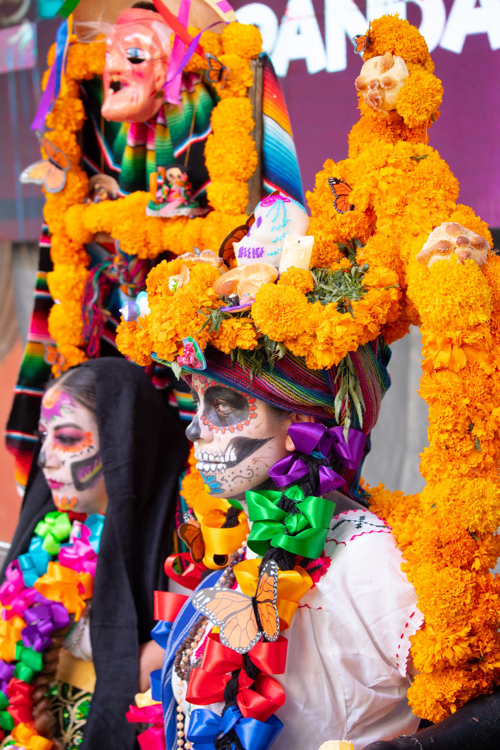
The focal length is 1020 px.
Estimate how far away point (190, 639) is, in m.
1.555
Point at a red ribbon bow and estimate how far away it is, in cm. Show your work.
Pixel: (232, 661)
Edge pixels: (189, 676), (282, 673)
Apparent size = √((282 - 189)² + (676 - 673)²) = 93 px
Actual size ≈ 12.7 cm
Distance = focal length × actual size / apparent size = 1020 × 12.7 / 93 = 139.3 cm
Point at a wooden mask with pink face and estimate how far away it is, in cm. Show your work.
Pixel: (136, 66)
Edge pixels: (126, 121), (145, 10)
Apparent size = √((145 - 126)² + (121 - 10)²) = 113 px
Actual size ≈ 22.1 cm
Distance = focal length × actual size / apparent size = 1020 × 22.1 / 113 = 199.5 cm
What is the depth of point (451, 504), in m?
1.320
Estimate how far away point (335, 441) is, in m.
1.458
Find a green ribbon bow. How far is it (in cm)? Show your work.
Pixel: (288, 524)
Edge pixels: (248, 517), (329, 527)
Apparent size = √((329 - 248)² + (527 - 517)²) = 82 px
Actual size ≈ 11.3 cm
Distance = focal length × actual size / apparent size = 1020 × 11.3 / 82 = 140.6 cm
